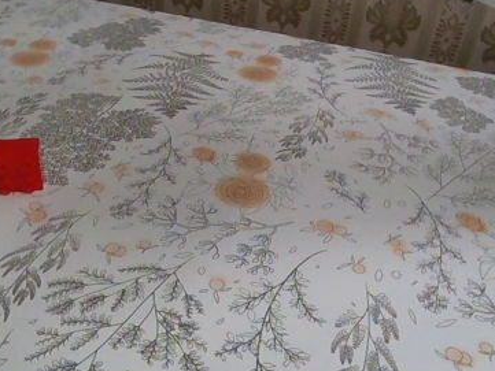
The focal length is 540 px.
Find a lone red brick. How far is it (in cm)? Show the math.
Position in the image: (17, 164)
Edges: (13, 138), (18, 191)
Size in the image = √((18 − 13)² + (191 − 138)²) = 53 px
Real size ≈ 3.6 cm
Depth = focal length × real size ÷ size in the image = 540 × 3.6 ÷ 53 = 36.7 cm
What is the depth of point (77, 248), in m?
0.327
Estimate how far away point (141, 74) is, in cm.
54.1
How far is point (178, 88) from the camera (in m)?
0.520
